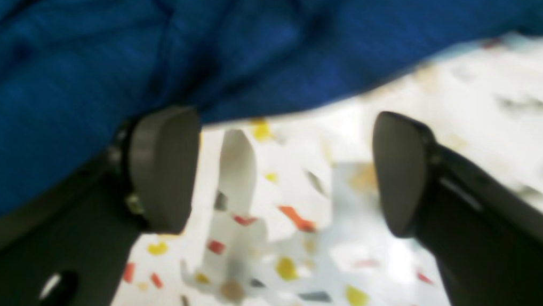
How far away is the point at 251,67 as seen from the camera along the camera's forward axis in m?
0.14

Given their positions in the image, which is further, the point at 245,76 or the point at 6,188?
the point at 6,188

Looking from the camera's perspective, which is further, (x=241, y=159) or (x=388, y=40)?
(x=241, y=159)

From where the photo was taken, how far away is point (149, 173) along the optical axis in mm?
73

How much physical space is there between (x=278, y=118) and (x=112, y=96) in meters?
0.09

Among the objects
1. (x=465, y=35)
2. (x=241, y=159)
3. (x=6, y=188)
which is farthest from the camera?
(x=6, y=188)

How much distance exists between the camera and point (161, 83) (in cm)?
15.4

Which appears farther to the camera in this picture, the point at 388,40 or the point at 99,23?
the point at 99,23

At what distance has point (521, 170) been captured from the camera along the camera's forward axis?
4.75 inches

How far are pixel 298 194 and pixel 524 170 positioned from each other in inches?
3.91

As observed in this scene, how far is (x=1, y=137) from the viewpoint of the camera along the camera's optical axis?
0.574 ft

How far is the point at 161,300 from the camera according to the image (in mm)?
173

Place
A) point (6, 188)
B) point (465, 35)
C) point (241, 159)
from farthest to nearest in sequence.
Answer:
point (6, 188)
point (241, 159)
point (465, 35)

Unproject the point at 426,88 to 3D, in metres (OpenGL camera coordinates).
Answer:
(0.070, 0.029, -0.128)

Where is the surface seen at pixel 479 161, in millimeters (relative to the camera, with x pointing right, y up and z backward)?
(92, -4, -125)

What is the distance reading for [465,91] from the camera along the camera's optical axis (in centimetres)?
12.4

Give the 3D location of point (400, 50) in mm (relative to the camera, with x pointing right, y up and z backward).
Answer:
(56, 45, -126)

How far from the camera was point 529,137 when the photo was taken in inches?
4.69

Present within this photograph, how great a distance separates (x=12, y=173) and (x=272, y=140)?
16.0 cm

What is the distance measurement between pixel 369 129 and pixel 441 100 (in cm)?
3.3

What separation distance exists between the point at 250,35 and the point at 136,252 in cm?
13.8

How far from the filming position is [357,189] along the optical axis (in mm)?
139
